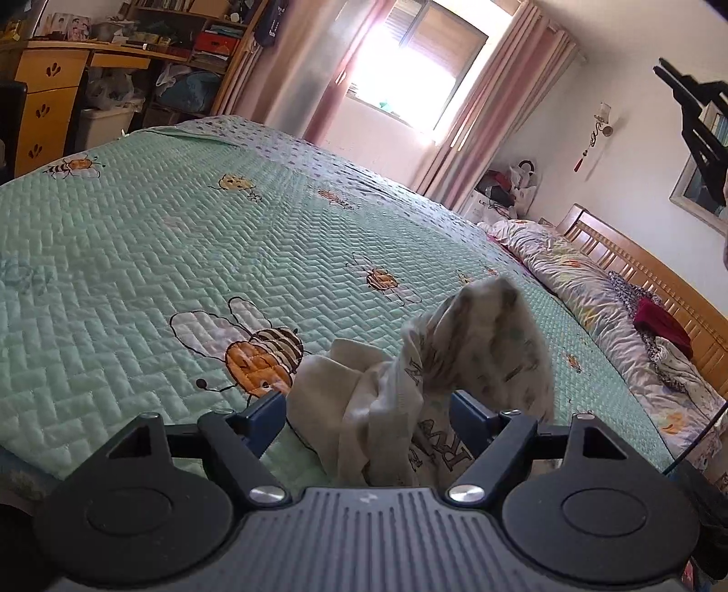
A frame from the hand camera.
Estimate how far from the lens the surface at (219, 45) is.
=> 144 cm
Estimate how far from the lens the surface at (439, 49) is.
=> 248 cm
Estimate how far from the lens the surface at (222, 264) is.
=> 38 cm
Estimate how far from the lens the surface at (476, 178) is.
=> 247 cm
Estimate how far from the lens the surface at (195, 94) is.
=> 160 cm
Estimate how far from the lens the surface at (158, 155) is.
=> 54 cm
